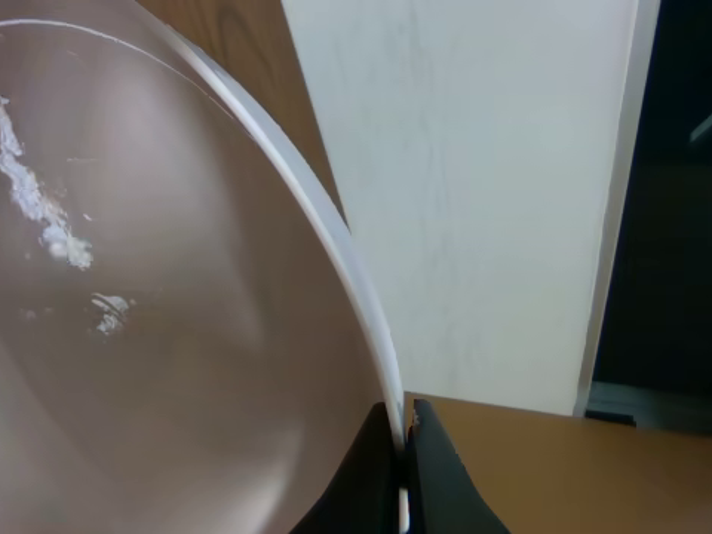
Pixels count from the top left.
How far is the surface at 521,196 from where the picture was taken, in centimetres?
58.0 cm.
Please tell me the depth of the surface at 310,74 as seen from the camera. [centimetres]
54.6 cm.
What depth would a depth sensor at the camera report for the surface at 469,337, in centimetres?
80.4 cm.
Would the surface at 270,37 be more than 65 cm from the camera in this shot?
No.
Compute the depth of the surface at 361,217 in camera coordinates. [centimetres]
68.4 cm.
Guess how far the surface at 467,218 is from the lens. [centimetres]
62.9 cm.
